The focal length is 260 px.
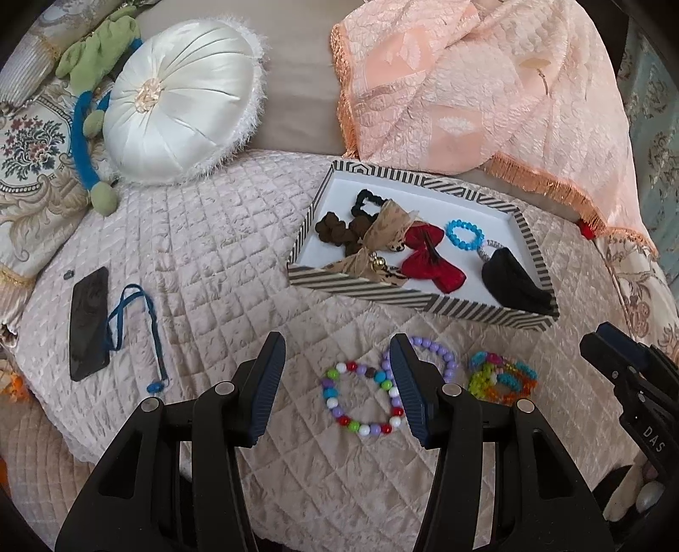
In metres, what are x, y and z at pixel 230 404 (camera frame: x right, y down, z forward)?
(-0.033, 0.039, 0.071)

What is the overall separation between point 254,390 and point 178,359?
18.5 centimetres

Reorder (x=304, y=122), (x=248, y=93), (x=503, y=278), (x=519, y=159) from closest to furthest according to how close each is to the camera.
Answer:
(x=503, y=278)
(x=248, y=93)
(x=519, y=159)
(x=304, y=122)

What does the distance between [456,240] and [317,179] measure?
0.793ft

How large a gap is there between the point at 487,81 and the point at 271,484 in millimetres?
650

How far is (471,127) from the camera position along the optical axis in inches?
14.57

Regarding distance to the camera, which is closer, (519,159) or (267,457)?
(267,457)

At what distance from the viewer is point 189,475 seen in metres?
0.148

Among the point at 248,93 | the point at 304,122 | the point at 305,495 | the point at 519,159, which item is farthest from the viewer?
the point at 304,122

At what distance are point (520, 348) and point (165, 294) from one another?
16.28 inches

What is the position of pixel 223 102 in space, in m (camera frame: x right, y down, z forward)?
(-0.187, -0.291, 0.334)

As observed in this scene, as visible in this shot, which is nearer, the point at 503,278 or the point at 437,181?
the point at 503,278

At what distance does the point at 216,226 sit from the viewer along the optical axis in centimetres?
33.5

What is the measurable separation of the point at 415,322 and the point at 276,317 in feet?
0.467

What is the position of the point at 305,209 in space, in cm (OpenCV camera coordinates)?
(-4.4, -9.9, 36.5)

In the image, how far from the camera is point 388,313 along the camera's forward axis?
0.267 meters

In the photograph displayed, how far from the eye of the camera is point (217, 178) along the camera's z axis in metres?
0.412

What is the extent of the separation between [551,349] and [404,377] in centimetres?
29.4

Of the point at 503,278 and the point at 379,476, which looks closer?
the point at 379,476

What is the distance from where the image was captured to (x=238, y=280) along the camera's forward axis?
28.2 centimetres

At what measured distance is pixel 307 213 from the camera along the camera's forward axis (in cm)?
30.0

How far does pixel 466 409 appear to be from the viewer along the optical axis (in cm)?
6.5

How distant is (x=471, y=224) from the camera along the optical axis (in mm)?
367
